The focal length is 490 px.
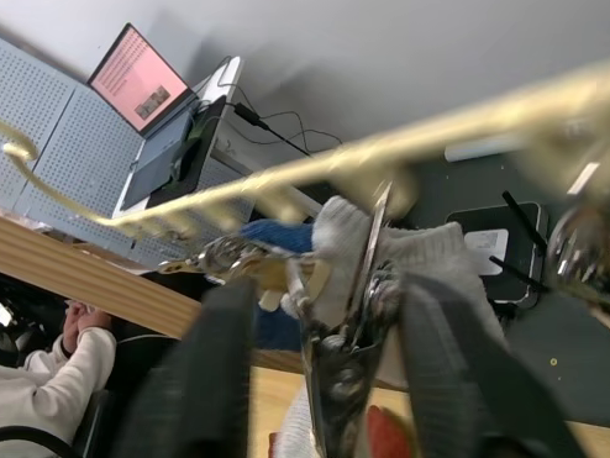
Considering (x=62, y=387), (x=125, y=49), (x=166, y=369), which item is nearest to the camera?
(x=166, y=369)

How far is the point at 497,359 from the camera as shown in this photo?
7.4 cm

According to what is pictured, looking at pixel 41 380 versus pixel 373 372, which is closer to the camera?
pixel 373 372

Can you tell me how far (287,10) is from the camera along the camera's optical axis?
1.070m

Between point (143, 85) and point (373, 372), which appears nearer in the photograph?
point (373, 372)

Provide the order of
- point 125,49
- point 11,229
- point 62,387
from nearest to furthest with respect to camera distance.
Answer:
point 11,229 → point 62,387 → point 125,49

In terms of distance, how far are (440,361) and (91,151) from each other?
164.7 centimetres

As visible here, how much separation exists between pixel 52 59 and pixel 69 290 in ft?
4.333

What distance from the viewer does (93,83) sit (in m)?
1.352

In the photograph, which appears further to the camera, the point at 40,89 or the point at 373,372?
the point at 40,89

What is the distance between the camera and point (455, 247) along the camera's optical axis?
12.4cm

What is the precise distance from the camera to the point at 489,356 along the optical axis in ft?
0.244

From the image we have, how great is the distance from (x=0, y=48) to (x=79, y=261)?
130.4cm

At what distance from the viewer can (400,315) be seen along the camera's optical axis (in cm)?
9.2

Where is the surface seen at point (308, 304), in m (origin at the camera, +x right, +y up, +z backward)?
(0.001, -0.016, -0.104)

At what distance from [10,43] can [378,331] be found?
5.632 ft

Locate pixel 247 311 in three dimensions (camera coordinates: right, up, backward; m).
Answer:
(-0.010, -0.015, -0.086)

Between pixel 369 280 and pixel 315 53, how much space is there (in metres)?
1.148

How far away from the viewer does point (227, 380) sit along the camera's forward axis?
0.072 m

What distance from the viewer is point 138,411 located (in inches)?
2.73

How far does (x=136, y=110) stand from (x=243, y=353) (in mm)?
1402

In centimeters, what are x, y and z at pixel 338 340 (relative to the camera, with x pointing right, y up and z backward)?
(0.7, -2.3, -9.9)

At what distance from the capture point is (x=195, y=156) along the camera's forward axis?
1.051m
